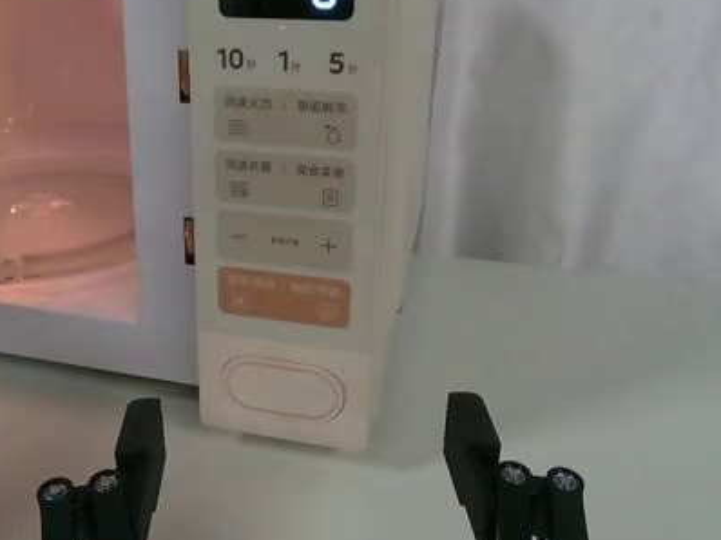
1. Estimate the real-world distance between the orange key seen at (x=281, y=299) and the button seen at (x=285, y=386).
around 45 mm
